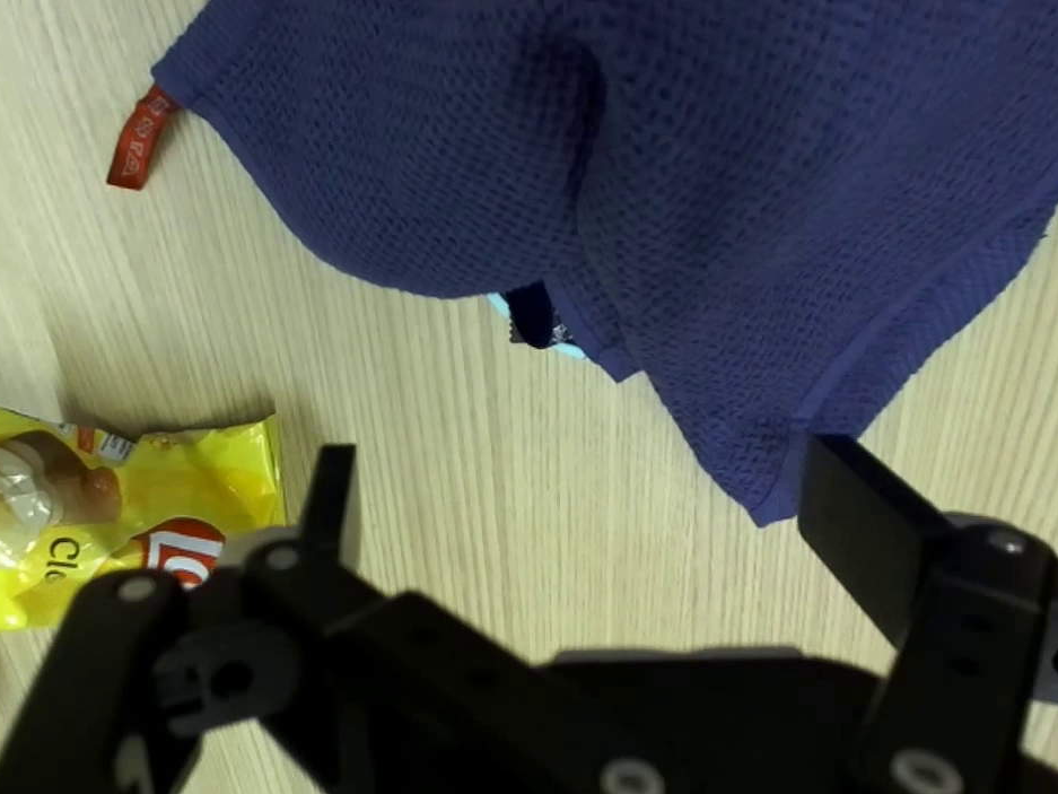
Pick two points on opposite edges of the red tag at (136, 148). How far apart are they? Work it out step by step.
True span ≈ 3.8 cm
Opposite edges: (119, 187), (163, 91)
Span in the image = √((163 − 119)² + (187 − 91)²) = 106 px
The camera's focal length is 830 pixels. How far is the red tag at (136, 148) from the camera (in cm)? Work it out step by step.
Depth = focal length × true span ÷ span in the image = 830 × 3.8 ÷ 106 = 29.8 cm
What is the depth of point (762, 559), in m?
0.357
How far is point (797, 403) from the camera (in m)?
0.270
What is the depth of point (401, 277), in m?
0.243
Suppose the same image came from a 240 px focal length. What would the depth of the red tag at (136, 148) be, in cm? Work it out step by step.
Depth = focal length × true span ÷ span in the image = 240 × 3.8 ÷ 106 = 8.6 cm
